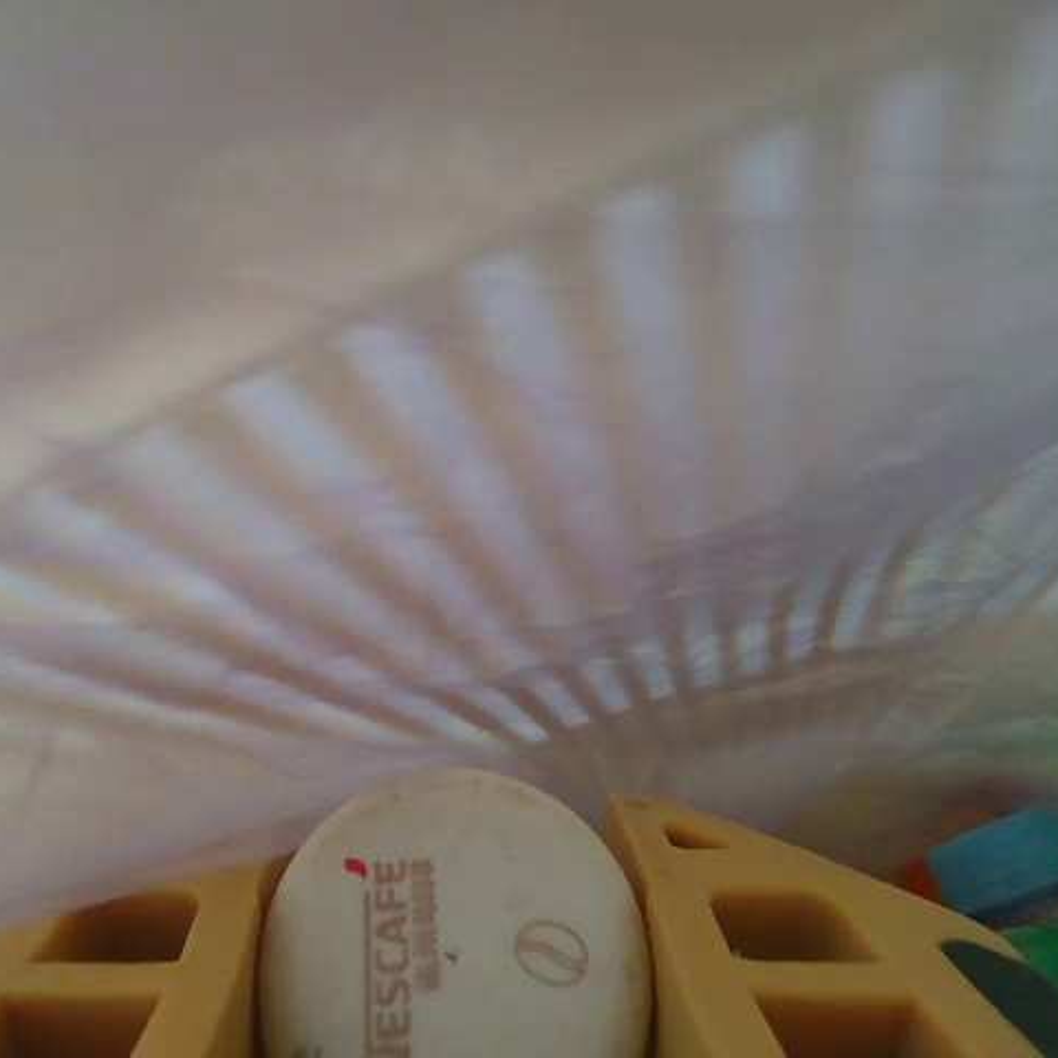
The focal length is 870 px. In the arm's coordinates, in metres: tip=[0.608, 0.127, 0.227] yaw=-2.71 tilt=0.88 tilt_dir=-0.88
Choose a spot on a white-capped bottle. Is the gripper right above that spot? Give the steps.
White-capped bottle: at (457, 946)
Where the gripper would land: (455, 843)
Offset right in the image ~ 0.007 m
Offset up in the image ~ -0.008 m
Image right, in the arm's axes = (cos(yaw), sin(yaw)) = (cos(-2.71), sin(-2.71)) = (-0.908, -0.418)
Image up, in the arm's axes = (-sin(yaw), cos(yaw)) = (0.418, -0.908)
Move = offset right * image right + offset up * image up = 0.007 * (-0.908, -0.418) + (-0.008) * (0.418, -0.908) = (-0.010, 0.004) m
Target = tip + move = (0.608, 0.127) + (-0.010, 0.004) = (0.598, 0.131) m
Length of the move = sqrt((-0.010)**2 + 0.004**2) = 0.011 m
Lined up (within 0.02 m)? 0.011 < 0.02, so yes
